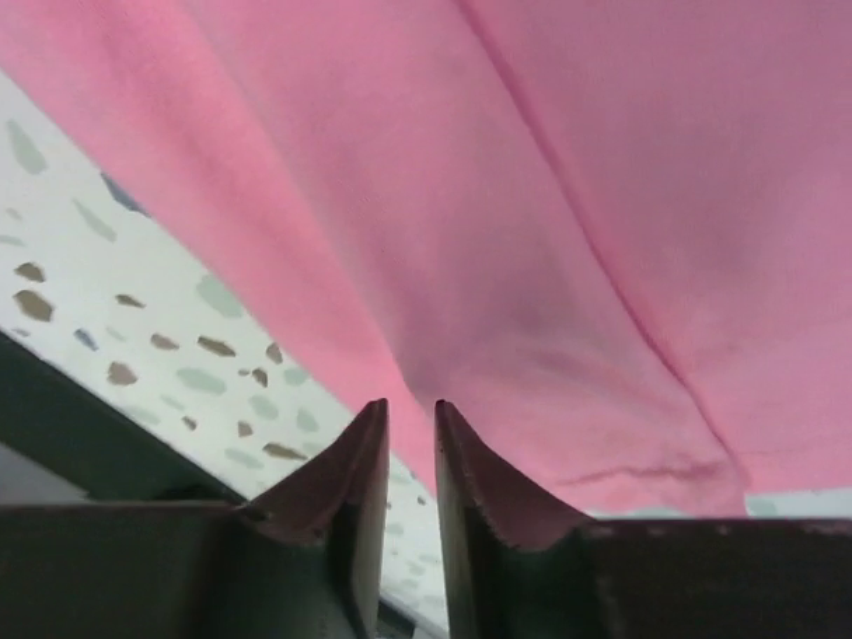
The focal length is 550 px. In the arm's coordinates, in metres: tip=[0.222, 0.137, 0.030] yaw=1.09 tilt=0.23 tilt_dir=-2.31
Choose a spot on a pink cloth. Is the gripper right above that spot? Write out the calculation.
Pink cloth: pixel (554, 216)
Where the gripper would land: (425, 355)
Error right in the image ≈ 0.028 m
Error up in the image ≈ 0.053 m
Image right, in the arm's axes = (cos(yaw), sin(yaw)) = (cos(1.09), sin(1.09)) = (0.462, 0.887)
Image up, in the arm's axes = (-sin(yaw), cos(yaw)) = (-0.887, 0.462)
Move = error right × image right + error up × image up = 0.028 × (0.462, 0.887) + 0.053 × (-0.887, 0.462) = (-0.034, 0.049) m
Target = tip + move = (0.222, 0.137) + (-0.034, 0.049) = (0.188, 0.186) m
Length of the move = √((-0.034)² + 0.049²) = 0.060 m
Lined up (within 0.02 m)? 0.060 ≥ 0.02, so no
